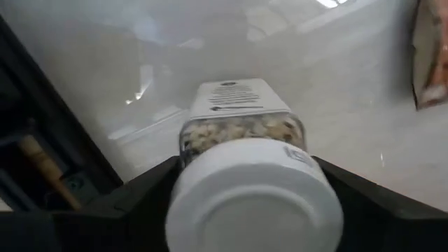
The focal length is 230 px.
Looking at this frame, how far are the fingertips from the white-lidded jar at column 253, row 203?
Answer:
5.5 centimeters
